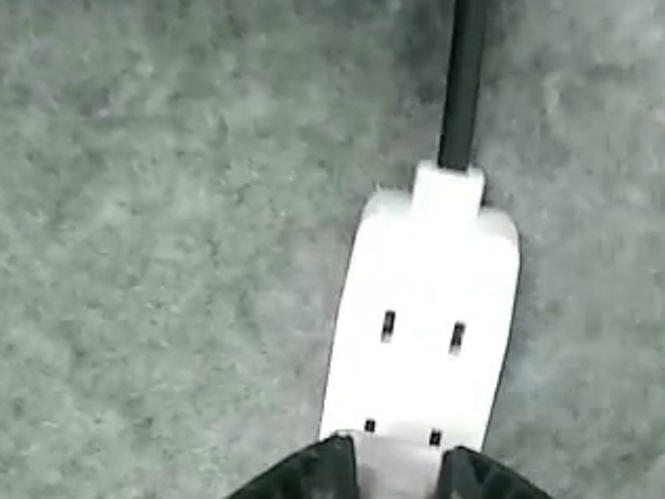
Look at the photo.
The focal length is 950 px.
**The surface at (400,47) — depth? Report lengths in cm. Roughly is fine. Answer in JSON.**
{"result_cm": 16}

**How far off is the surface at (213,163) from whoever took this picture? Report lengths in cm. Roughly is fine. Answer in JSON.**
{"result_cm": 17}

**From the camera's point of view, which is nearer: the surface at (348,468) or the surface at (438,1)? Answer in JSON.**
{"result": "surface at (348,468)"}

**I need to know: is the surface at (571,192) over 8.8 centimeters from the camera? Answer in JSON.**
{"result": true}

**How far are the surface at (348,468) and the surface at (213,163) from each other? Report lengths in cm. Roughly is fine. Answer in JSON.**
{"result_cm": 7}

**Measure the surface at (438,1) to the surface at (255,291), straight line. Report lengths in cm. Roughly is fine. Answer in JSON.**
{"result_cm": 6}

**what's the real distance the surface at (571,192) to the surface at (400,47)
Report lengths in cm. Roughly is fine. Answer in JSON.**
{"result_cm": 4}

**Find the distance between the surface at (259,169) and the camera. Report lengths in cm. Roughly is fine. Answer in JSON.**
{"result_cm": 17}

